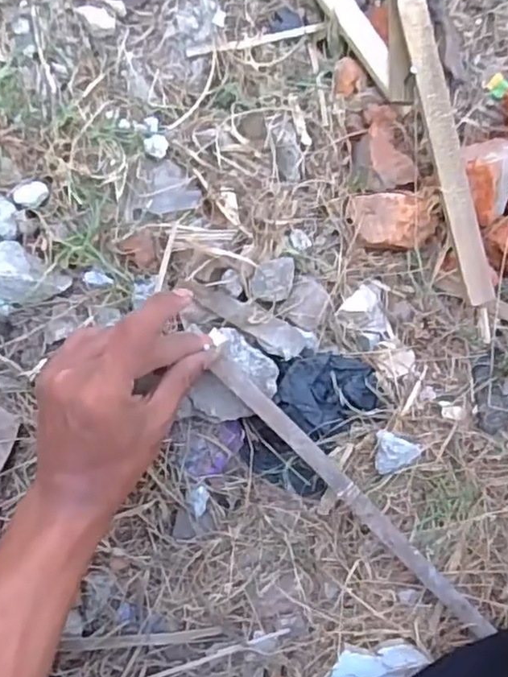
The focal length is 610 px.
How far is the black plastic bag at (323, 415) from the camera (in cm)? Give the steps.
Edge pixels: (340, 354), (280, 487)
Actual size ~ 10.2 cm
Size in pixels = sqrt((340 - 280)**2 + (487 - 354)**2) = 146 px
Distance = focal length * actual size / size in pixels = 610 * 10.2 / 146 = 42.6 cm
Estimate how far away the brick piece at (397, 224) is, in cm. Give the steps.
Edge pixels: (348, 221), (436, 221)
Actual size ~ 6.2 cm
Size in pixels = 436 - 348 = 88 px
Distance = focal length * actual size / size in pixels = 610 * 6.2 / 88 = 43.0 cm
